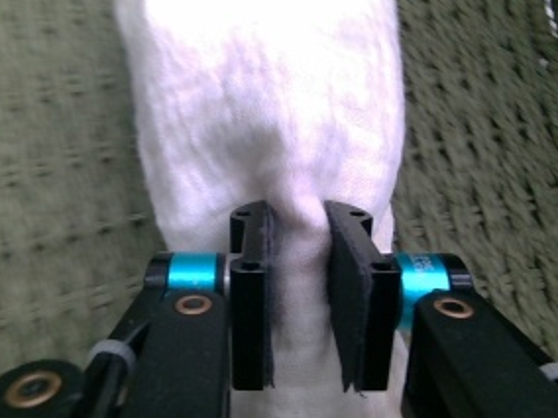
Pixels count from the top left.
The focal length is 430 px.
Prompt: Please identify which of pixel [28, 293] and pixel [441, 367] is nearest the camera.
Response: pixel [441, 367]

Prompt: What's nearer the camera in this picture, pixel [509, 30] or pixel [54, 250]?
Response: pixel [54, 250]

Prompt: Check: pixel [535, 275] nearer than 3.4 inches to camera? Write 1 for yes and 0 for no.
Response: 0

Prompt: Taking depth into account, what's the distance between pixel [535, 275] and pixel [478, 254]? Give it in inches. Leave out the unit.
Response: 0.8

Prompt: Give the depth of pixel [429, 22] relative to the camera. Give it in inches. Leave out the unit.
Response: 6.0

